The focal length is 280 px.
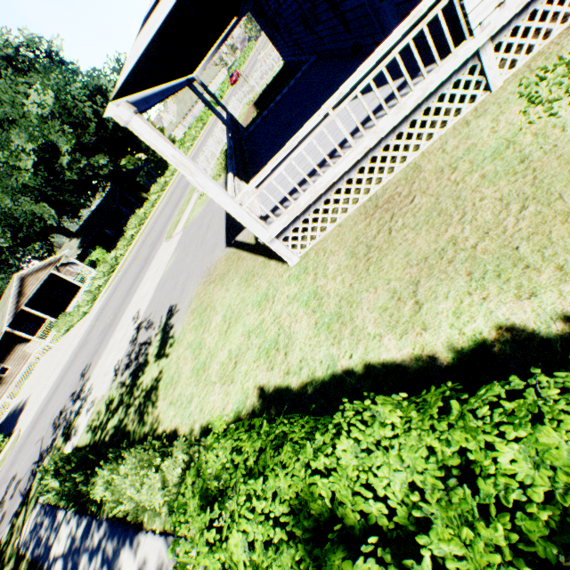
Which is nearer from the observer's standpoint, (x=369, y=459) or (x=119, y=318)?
(x=369, y=459)

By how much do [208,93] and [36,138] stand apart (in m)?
22.2

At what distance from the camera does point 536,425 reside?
1384mm

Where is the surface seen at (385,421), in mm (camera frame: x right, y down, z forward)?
(633, 864, 1802)

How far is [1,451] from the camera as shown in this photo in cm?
1925

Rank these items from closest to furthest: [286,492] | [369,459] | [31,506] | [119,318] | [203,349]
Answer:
[369,459] < [286,492] < [203,349] < [31,506] < [119,318]

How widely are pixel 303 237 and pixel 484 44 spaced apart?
4.69m

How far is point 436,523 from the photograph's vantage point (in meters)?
1.38

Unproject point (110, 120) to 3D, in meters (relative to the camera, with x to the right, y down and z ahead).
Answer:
(-19.97, -18.85, 32.69)

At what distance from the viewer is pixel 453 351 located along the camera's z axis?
338cm

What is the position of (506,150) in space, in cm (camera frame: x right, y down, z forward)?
(340, -207, 438)

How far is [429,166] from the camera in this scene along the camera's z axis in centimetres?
537

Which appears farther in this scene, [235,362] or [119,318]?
[119,318]

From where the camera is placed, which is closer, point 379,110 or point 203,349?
point 379,110

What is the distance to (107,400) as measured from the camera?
10.7 meters

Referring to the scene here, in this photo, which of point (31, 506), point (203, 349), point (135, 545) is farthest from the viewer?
point (31, 506)

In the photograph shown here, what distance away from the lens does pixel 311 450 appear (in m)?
2.00

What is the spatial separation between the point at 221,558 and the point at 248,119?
25.7 metres

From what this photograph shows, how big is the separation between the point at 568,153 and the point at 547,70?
80.6 inches

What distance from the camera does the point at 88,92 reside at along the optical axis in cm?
3023

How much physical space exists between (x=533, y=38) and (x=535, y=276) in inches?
206

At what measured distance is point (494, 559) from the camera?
1123 mm

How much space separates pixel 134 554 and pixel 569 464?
688 cm
